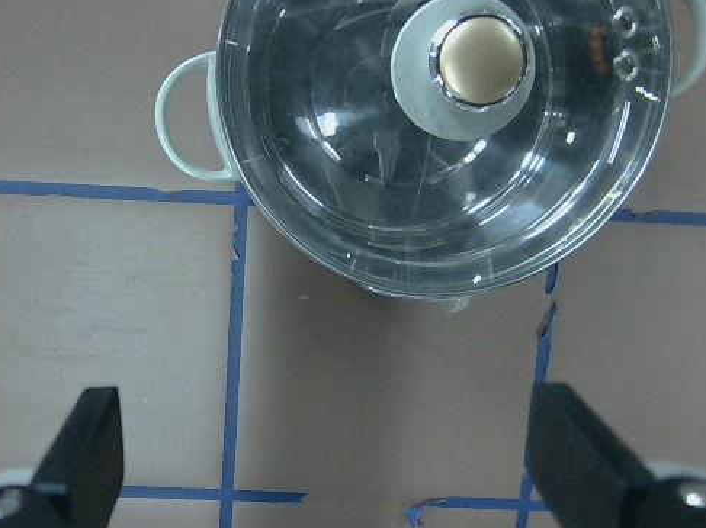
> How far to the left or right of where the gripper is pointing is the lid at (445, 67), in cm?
right: 6.0 centimeters
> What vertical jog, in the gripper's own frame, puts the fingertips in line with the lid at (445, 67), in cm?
up: 8.3 centimeters
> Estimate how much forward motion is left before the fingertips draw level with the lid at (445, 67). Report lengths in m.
about 0.164 meters
